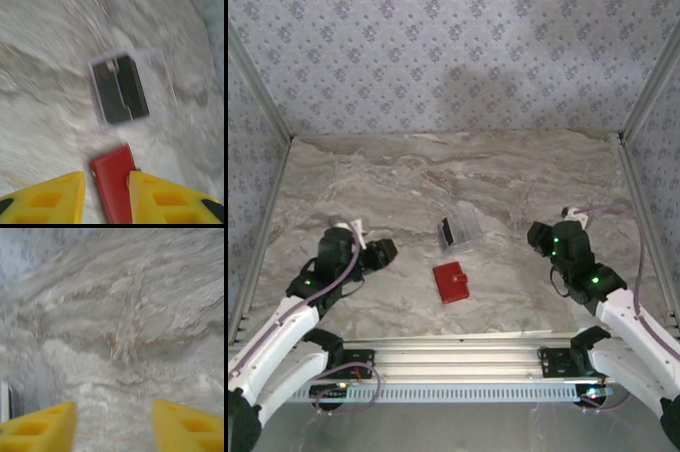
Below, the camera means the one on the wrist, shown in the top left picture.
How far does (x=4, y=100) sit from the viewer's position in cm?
18.4

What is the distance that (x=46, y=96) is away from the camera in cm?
21.7

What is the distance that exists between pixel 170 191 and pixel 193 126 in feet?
1.474

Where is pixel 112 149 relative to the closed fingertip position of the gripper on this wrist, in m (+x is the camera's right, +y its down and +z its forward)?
(0.003, 0.021, 0.181)

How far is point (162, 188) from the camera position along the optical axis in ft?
0.232

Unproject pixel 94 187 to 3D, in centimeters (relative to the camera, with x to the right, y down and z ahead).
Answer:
(-2.3, 9.9, 23.8)

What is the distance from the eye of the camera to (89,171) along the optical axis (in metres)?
0.238

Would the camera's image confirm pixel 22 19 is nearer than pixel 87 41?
Yes

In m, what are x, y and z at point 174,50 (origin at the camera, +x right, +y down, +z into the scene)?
(0.167, -0.165, 0.495)

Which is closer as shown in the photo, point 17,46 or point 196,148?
point 17,46

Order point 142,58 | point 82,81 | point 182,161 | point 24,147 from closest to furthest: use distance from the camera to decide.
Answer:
point 24,147 → point 82,81 → point 142,58 → point 182,161

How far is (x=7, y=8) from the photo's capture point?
20.5 cm

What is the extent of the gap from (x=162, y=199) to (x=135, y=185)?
0.011m

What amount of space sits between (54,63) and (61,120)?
7.5 cm

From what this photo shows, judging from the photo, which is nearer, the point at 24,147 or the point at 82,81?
the point at 24,147

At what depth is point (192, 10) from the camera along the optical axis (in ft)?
2.204

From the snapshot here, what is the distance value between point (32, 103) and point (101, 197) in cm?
14.8

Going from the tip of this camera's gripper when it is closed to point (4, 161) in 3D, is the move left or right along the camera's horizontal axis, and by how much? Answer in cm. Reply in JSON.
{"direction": "left", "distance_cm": 10.2}

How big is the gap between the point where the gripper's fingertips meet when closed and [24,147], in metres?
0.132

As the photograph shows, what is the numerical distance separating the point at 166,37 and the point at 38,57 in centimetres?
36.8

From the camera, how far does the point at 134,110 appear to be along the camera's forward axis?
25.3 cm

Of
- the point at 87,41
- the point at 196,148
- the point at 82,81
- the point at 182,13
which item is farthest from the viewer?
the point at 182,13

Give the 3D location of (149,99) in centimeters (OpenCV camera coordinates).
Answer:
(7.4, -2.5, 36.5)

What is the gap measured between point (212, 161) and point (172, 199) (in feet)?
1.727

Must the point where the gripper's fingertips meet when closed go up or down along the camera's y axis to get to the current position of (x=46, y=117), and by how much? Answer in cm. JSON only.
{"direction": "up", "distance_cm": 2.8}

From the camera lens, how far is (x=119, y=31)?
1.126ft

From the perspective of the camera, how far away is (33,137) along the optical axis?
0.197 metres
